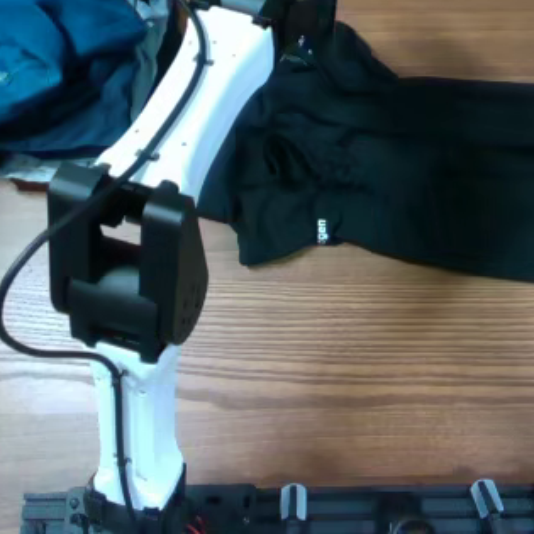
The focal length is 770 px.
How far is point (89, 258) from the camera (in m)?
0.512
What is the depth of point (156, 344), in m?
0.538
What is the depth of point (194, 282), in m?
0.542
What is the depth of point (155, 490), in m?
0.657
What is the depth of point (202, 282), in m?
0.562
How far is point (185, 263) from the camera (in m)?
0.513
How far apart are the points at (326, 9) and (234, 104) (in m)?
0.246
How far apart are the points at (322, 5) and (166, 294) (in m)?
0.398
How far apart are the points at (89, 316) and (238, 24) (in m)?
0.243
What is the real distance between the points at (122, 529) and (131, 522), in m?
0.017
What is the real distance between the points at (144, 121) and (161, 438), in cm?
27.2
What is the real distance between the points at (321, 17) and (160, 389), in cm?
40.7
